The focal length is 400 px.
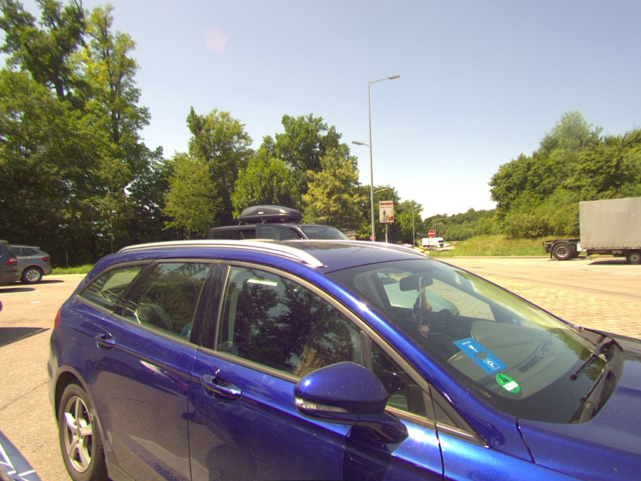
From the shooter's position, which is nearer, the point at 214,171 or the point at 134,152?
the point at 134,152

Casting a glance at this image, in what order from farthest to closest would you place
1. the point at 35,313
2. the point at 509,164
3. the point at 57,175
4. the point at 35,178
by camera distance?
the point at 509,164
the point at 35,178
the point at 57,175
the point at 35,313

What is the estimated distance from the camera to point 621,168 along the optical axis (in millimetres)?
35872

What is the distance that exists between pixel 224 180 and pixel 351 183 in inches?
1018

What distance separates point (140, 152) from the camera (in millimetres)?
36566

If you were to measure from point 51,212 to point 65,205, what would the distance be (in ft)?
2.86

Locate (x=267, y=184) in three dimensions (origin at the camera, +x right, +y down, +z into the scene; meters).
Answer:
(-4.63, -4.74, 34.61)

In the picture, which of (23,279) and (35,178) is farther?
(35,178)

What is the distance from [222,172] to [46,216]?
24.2m

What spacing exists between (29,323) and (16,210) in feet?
67.0

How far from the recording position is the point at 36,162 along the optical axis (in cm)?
2404

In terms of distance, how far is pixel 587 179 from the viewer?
37392 mm

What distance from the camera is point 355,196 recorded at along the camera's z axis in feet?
76.7

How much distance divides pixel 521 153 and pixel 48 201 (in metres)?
48.1

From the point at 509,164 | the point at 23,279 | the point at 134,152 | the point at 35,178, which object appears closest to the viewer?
the point at 23,279

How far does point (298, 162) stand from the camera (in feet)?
257

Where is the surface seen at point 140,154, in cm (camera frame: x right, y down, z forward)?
(-1670, -777, 3659)

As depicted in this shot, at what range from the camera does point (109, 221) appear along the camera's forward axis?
97.5 feet

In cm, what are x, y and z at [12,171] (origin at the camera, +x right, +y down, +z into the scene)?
(-1913, -414, 2437)

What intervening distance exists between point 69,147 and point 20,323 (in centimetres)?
2677

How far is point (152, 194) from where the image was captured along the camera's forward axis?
1469 inches

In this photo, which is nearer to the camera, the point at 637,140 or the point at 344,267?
the point at 344,267

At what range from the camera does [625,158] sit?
37.8m
